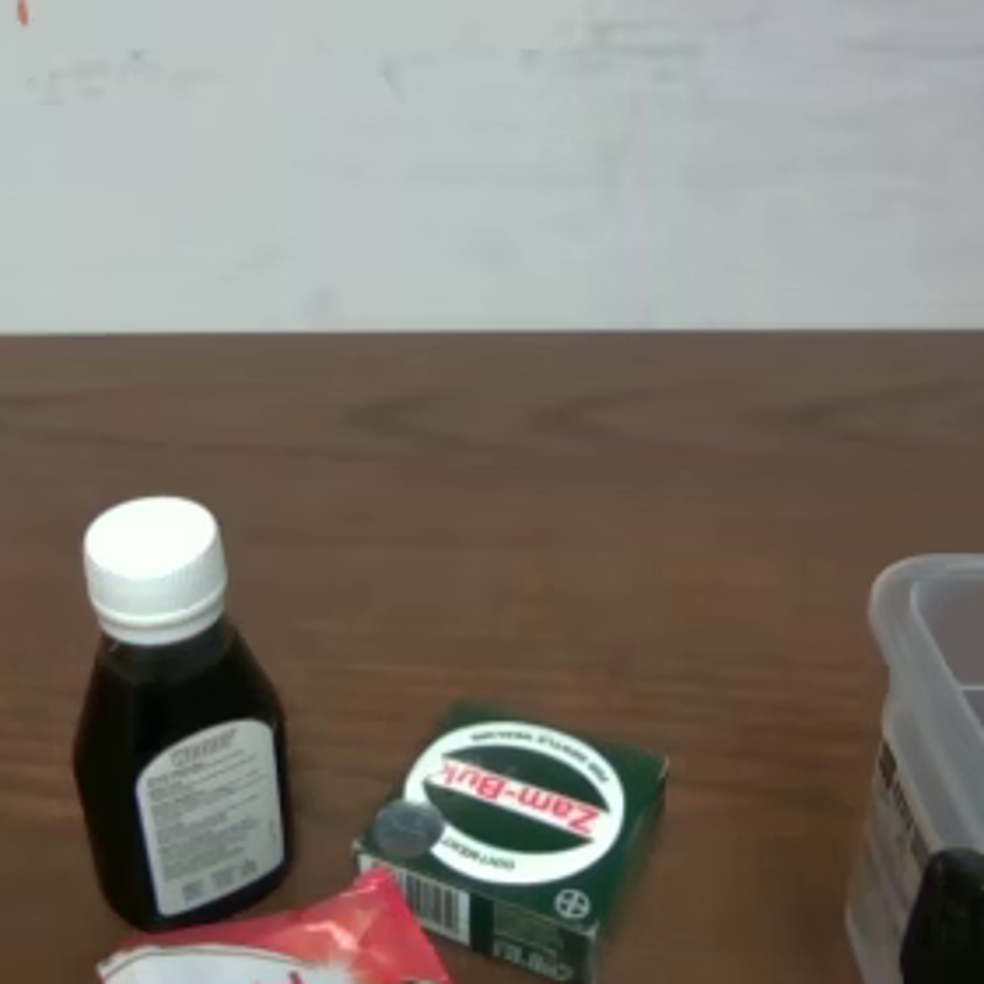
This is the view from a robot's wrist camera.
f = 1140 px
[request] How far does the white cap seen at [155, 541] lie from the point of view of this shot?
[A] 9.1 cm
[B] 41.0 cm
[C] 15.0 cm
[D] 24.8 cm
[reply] D
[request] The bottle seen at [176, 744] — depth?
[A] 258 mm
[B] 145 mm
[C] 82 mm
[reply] A
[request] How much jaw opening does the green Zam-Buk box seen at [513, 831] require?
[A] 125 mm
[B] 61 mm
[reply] B
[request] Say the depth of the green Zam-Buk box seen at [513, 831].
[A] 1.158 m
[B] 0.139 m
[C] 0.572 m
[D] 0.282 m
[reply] D
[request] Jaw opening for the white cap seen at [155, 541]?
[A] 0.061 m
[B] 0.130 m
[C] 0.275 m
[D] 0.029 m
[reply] D
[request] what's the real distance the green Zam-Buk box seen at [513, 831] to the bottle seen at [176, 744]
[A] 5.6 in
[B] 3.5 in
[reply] B
